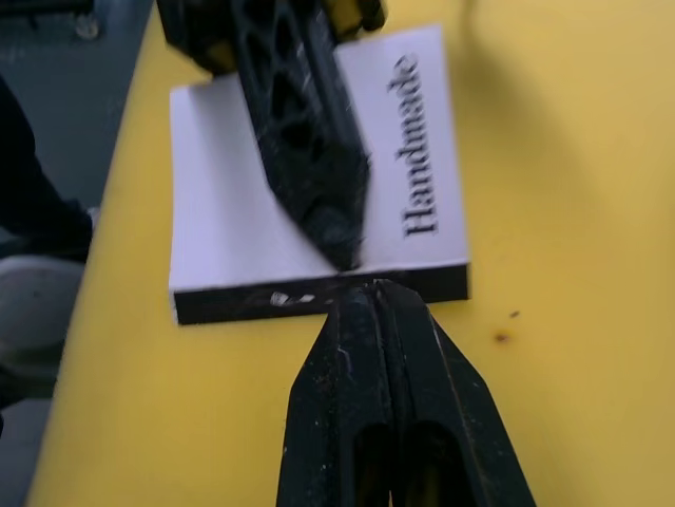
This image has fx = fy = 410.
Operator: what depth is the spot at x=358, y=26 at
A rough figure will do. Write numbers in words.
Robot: one hundred twenty-nine millimetres
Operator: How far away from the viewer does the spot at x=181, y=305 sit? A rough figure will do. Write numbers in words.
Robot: one hundred fifteen millimetres
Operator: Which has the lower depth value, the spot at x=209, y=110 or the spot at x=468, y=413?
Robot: the spot at x=468, y=413
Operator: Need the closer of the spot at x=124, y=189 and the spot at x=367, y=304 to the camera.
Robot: the spot at x=367, y=304
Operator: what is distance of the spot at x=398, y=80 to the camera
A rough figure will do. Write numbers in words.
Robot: one hundred twelve millimetres
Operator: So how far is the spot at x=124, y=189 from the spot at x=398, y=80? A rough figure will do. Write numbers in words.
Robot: ninety-four millimetres
